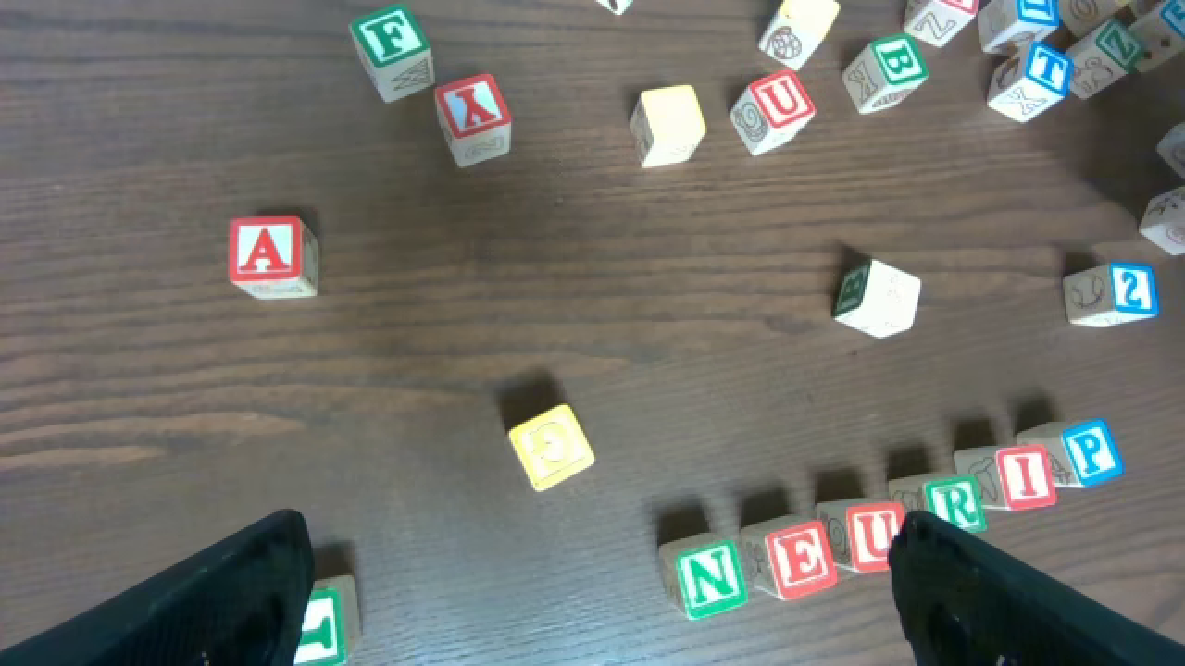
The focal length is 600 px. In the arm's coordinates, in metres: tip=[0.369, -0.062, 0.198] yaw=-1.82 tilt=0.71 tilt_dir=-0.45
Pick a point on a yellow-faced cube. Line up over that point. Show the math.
Yellow-faced cube: at (552, 450)
Spot straight below the gripper: (517, 501)
Offset right in the picture ≈ 0.013 m
Offset up in the picture ≈ 0.024 m
Picture right, in the arm's axes = (cos(yaw), sin(yaw)) = (cos(-1.82), sin(-1.82)) = (-0.247, -0.969)
Picture up, in the arm's axes = (-sin(yaw), cos(yaw)) = (0.969, -0.247)
Move = offset right · picture right + offset up · picture up = 0.013 · (-0.247, -0.969) + 0.024 · (0.969, -0.247) = (0.020, -0.019) m
Target = tip + move = (0.369, -0.062) + (0.020, -0.019) = (0.389, -0.081) m
Length of the move = √(0.020² + (-0.019)²) = 0.028 m
Already lined up (within 0.02 m)? 0.028 ≥ 0.02, so no
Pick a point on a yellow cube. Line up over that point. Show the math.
Yellow cube: at (669, 128)
Spot straight below the gripper: (517, 501)
Offset right in the picture ≈ 0.068 m
Offset up in the picture ≈ 0.188 m
Picture right, in the arm's axes = (cos(yaw), sin(yaw)) = (cos(-1.82), sin(-1.82)) = (-0.247, -0.969)
Picture up, in the arm's axes = (-sin(yaw), cos(yaw)) = (0.969, -0.247)
Move = offset right · picture right + offset up · picture up = 0.068 · (-0.247, -0.969) + 0.188 · (0.969, -0.247) = (0.165, -0.112) m
Target = tip + move = (0.369, -0.062) + (0.165, -0.112) = (0.534, -0.174) m
Length of the move = √(0.165² + (-0.112)²) = 0.199 m
Already lined up (within 0.02 m)? 0.199 ≥ 0.02, so no
